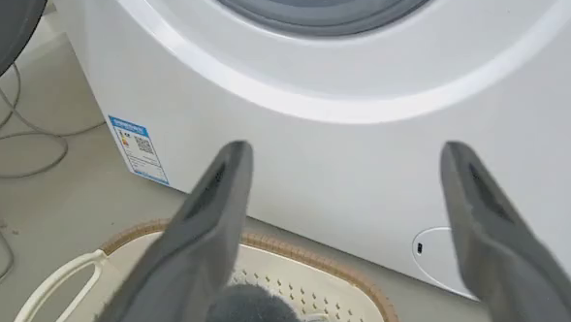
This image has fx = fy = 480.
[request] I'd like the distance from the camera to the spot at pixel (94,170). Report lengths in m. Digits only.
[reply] 0.812
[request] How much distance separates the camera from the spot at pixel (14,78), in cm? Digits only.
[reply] 106.8
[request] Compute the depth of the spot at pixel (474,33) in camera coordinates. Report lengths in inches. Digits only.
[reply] 13.3
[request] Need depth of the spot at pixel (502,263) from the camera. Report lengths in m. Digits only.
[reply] 0.077
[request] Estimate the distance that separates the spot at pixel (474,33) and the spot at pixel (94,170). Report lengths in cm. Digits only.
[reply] 66.1
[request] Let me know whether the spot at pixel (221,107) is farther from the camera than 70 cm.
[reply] nope
